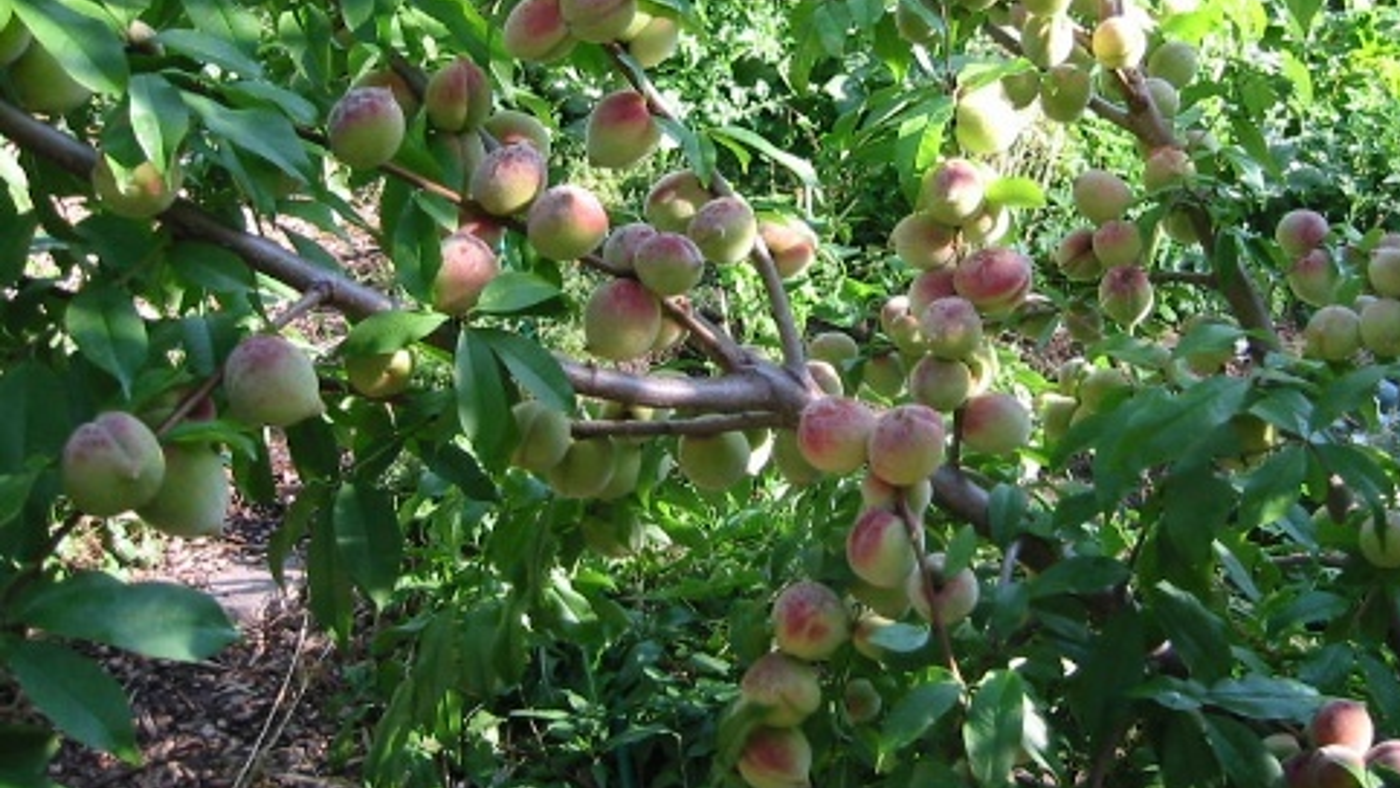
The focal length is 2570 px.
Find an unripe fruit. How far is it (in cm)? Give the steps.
Position in the image: (111, 464)
Edges: (68, 496), (152, 433)
Apparent size = sqrt((152 - 68)**2 + (496 - 433)**2) = 105 px
Real size ~ 5.1 cm
Distance from the camera = focal length * real size / apparent size = 2570 * 5.1 / 105 = 124.8 cm
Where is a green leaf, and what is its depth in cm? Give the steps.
Position in the image: (131, 615)
Edges: (24, 601), (239, 633)
Apparent size = sqrt((239 - 24)**2 + (633 - 601)**2) = 217 px
Real size ~ 9.9 cm
Distance from the camera = focal length * real size / apparent size = 2570 * 9.9 / 217 = 117.2 cm
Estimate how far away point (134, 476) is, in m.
1.241
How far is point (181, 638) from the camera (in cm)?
116.1
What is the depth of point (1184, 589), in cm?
158.9
